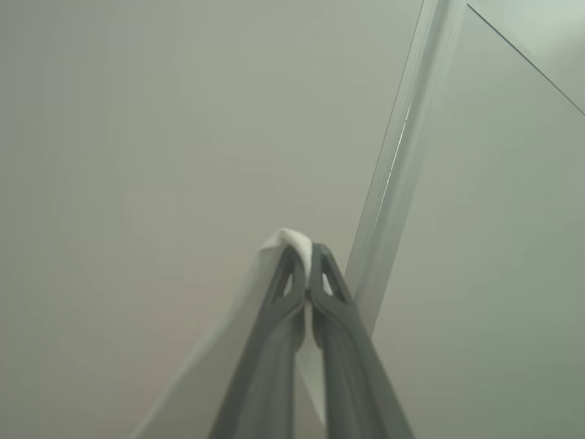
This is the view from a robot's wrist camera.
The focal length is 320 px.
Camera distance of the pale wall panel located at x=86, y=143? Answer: About 29.2 cm.
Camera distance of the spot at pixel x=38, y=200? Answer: About 27.0 cm.
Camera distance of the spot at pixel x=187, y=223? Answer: About 32.4 cm.
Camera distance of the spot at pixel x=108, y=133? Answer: About 30.1 cm.
